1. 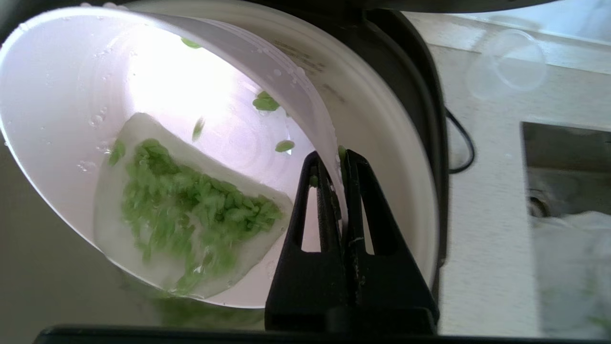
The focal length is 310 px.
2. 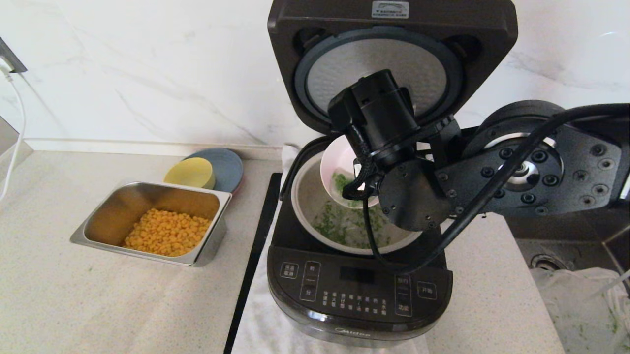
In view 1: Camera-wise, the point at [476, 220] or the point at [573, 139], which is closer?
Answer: point at [476, 220]
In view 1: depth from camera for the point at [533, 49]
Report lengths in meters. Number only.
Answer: 0.425
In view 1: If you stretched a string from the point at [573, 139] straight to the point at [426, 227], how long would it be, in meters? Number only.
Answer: 0.474
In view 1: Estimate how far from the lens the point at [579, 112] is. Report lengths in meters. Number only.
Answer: 0.454
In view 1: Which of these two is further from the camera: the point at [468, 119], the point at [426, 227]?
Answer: point at [468, 119]
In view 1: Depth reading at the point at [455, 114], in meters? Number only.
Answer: 0.408
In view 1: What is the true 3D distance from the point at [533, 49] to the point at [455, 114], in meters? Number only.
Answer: 0.150
